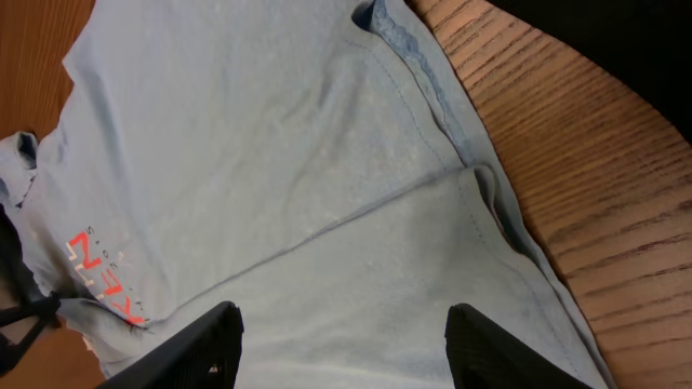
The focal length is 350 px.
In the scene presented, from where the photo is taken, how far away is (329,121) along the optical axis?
0.19 metres

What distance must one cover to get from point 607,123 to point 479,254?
0.08 meters

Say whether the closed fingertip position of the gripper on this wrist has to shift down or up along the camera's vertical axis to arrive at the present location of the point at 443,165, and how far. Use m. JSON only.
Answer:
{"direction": "up", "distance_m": 0.048}

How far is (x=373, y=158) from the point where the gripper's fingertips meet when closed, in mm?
104

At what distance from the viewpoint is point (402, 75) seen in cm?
15.9

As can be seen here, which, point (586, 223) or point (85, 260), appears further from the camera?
point (85, 260)

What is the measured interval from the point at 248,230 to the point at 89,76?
0.19m

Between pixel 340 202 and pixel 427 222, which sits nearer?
pixel 427 222

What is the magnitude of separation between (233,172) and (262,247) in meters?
0.06

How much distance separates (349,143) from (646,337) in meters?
0.16

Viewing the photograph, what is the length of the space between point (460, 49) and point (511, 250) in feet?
0.31

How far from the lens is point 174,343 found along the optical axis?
0.07m

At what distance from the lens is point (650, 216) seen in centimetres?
13.3

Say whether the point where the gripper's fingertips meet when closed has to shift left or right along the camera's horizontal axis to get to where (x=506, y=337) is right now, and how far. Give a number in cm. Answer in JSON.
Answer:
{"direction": "right", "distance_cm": 3.4}

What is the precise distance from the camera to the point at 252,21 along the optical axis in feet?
0.62

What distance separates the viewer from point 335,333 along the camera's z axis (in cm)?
24.9

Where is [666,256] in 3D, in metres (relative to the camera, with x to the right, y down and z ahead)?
(0.126, 0.025, 0.135)

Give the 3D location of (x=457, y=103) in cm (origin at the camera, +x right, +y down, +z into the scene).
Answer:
(5.0, -3.9, 15.2)

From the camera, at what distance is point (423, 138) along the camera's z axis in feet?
0.54

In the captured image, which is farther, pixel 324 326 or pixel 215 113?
pixel 324 326

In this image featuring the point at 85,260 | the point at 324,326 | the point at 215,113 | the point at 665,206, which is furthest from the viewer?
the point at 85,260

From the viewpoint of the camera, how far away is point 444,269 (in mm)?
186

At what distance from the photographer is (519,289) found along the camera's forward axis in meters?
0.17

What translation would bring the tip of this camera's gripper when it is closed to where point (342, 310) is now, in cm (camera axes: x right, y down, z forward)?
(0.0, 4.5, 14.2)

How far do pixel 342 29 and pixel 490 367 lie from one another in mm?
150

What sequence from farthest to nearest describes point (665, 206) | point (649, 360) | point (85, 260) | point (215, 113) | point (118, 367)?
point (118, 367), point (85, 260), point (215, 113), point (649, 360), point (665, 206)

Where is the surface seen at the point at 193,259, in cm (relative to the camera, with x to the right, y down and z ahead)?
(-13.3, 6.0, 31.1)
